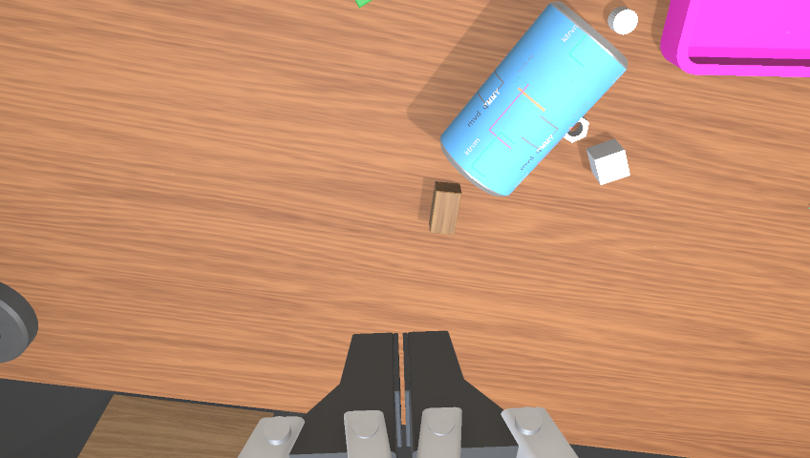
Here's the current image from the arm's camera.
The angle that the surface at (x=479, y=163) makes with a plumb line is 72 deg.
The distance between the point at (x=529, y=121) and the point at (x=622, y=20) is 4 inches.
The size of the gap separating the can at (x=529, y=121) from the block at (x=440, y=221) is 1 inch.
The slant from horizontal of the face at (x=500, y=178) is 15 deg.
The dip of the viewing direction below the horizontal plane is 59 deg.
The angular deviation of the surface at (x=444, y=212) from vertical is 90 deg.
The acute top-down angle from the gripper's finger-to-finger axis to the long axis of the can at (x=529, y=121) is 52 deg.
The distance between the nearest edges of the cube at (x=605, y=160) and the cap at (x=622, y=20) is 3 inches.
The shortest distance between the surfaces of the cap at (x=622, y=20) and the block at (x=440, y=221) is 6 inches.
